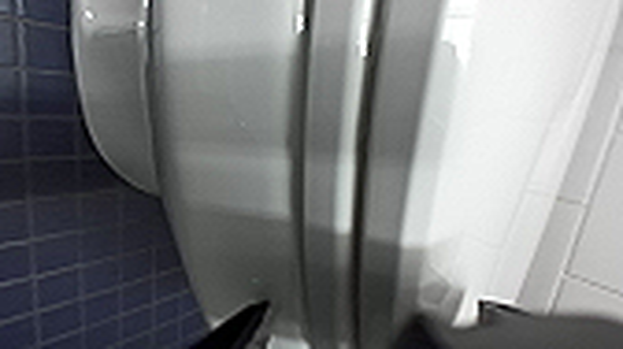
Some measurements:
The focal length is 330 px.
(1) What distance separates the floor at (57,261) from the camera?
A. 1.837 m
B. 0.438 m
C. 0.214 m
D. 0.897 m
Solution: B
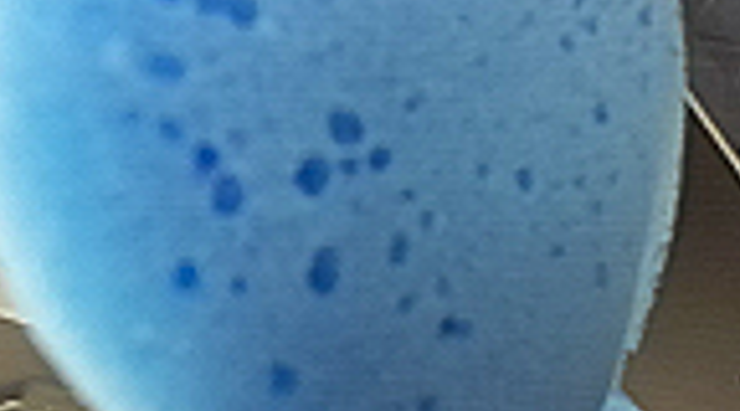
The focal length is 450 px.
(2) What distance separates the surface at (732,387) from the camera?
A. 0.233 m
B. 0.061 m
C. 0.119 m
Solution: A
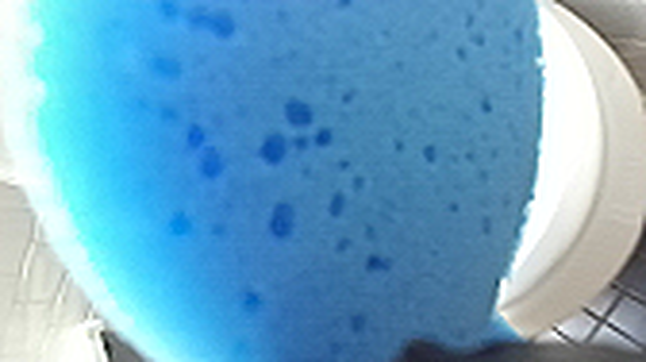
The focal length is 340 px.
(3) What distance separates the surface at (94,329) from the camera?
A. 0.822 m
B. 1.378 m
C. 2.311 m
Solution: A
